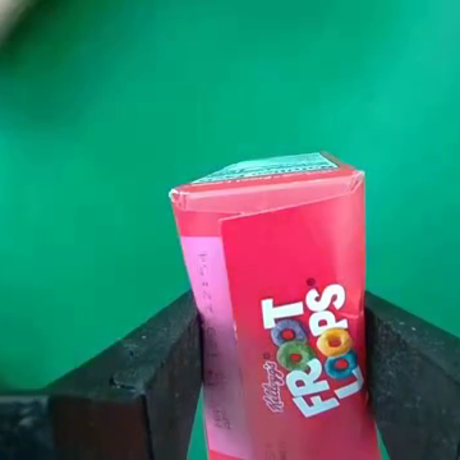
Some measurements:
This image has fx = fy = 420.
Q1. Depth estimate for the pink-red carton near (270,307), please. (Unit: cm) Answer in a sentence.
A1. The pink-red carton near (270,307) sits 8.3 cm from the camera.

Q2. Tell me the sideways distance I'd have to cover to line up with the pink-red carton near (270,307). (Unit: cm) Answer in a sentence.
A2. The left/right gap between the gripper fingers and the pink-red carton near (270,307) measures 0.4 cm left.

